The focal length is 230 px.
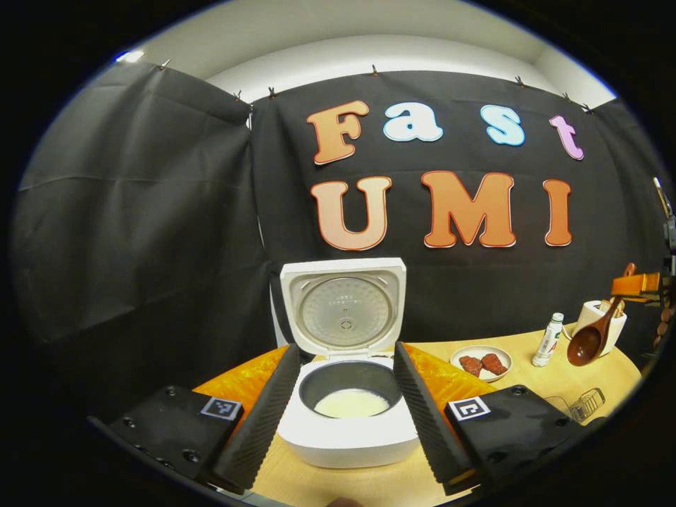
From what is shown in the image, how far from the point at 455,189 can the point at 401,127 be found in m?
0.356

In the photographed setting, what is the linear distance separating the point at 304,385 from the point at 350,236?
653 mm

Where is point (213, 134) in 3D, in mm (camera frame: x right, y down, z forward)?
(-552, -591, 747)

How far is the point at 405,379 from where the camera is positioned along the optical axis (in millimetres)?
110

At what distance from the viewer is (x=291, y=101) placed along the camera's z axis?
905 mm

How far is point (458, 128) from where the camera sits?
0.663 meters

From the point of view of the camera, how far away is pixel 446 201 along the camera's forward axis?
2.400ft

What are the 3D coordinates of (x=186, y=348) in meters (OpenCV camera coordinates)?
(-0.512, 0.355, 0.566)

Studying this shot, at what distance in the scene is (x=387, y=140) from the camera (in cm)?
77.9

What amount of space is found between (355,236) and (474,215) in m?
0.473

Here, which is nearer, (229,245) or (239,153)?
(229,245)

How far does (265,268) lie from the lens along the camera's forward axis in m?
1.044

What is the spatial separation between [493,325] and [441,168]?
2.425ft

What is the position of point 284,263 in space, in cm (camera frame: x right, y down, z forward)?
(-25.3, 5.1, 104.6)

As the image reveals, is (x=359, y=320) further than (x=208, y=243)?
No

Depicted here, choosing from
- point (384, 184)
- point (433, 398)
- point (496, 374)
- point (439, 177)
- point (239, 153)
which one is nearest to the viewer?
point (433, 398)

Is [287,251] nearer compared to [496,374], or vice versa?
[496,374]

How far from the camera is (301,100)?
88.6 centimetres

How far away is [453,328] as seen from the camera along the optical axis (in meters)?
0.784

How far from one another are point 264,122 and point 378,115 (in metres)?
0.610

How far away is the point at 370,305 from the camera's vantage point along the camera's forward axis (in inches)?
17.30

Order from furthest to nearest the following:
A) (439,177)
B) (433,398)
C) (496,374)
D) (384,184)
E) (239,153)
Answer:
(239,153)
(384,184)
(439,177)
(496,374)
(433,398)

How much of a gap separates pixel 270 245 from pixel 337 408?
0.850 meters
